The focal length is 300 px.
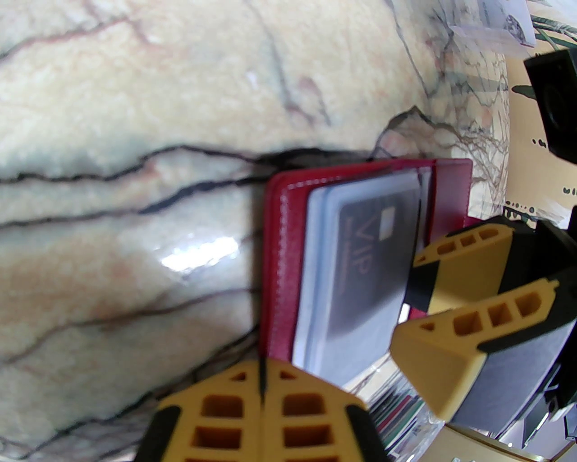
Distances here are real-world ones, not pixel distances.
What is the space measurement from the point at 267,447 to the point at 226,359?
39mm

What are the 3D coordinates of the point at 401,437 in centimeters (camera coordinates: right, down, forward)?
(12.2, 18.7, 18.3)

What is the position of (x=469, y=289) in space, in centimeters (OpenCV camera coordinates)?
(9.7, 3.1, 11.1)

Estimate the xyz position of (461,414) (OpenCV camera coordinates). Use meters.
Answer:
(0.068, 0.066, 0.066)

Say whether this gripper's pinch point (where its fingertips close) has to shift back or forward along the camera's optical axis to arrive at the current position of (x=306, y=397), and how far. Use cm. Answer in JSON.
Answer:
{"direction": "back", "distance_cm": 2.4}

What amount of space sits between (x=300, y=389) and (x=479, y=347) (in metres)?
0.05

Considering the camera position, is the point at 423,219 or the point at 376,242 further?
the point at 423,219

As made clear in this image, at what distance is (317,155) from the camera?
0.09 m

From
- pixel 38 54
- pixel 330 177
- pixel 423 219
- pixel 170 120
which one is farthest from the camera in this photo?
pixel 423 219

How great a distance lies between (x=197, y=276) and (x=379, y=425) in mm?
225

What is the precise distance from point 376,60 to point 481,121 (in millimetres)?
202

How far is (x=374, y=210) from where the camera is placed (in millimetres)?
94

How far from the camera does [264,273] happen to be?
8.0cm

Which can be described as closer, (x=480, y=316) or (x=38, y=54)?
(x=38, y=54)

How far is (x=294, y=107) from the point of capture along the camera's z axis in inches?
2.99

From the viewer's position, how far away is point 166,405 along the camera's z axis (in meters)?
0.06

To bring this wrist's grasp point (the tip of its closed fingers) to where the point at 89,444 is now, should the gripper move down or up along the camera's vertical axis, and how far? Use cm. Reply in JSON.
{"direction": "down", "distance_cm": 2.3}

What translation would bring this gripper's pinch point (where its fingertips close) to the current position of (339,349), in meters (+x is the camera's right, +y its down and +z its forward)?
(0.035, 0.003, 0.013)

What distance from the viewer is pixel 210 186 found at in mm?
67

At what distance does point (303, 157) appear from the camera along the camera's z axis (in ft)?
0.27

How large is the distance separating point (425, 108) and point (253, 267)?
0.382ft

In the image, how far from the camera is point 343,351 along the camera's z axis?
0.350ft

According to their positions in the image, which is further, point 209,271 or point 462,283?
point 462,283

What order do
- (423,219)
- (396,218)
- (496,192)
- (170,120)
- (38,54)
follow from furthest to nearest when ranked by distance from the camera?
(496,192) → (423,219) → (396,218) → (170,120) → (38,54)

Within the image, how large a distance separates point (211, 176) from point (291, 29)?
0.05 m

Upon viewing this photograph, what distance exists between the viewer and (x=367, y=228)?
0.09 m

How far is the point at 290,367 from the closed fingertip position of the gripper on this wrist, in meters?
0.02
